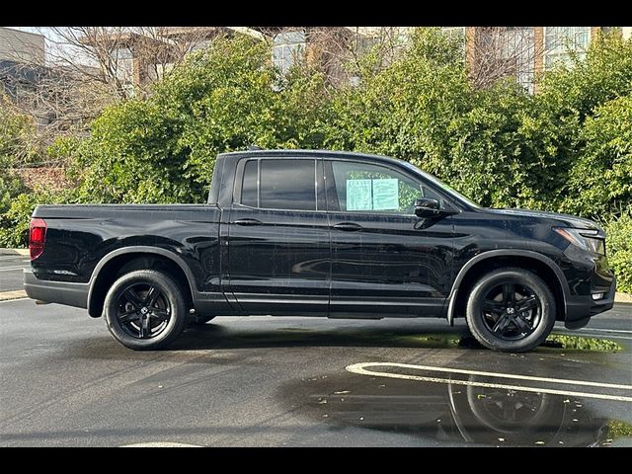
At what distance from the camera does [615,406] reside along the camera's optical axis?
5500mm

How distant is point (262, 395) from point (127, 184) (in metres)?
11.2

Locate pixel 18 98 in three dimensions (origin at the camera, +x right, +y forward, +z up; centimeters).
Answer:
(-1007, 2634, 469)

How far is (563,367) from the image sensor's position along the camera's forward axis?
671 centimetres

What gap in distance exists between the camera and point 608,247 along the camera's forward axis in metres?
12.3

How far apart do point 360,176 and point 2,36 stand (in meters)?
24.6

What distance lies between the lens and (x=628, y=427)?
5027mm

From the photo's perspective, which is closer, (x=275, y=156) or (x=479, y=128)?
(x=275, y=156)

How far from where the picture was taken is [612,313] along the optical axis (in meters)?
10.1

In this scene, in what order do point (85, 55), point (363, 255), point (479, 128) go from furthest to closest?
point (85, 55)
point (479, 128)
point (363, 255)

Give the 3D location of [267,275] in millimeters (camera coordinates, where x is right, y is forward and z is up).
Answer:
(-464, 7391, -361)

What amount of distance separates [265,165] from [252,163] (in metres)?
0.13

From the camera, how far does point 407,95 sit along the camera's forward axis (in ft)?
45.7

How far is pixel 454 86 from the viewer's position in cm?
1362

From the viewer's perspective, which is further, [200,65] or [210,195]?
[200,65]

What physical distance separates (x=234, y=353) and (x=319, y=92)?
974cm

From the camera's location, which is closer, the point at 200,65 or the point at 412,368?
the point at 412,368

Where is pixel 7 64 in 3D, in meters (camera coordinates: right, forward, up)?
(-12.40, 31.28, 6.92)

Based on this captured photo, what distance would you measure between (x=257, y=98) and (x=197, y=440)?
36.6 feet

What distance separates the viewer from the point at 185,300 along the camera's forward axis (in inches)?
298

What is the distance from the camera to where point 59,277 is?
760 cm

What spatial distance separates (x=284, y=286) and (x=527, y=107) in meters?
7.92

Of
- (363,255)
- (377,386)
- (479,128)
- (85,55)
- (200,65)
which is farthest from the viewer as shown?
(85,55)
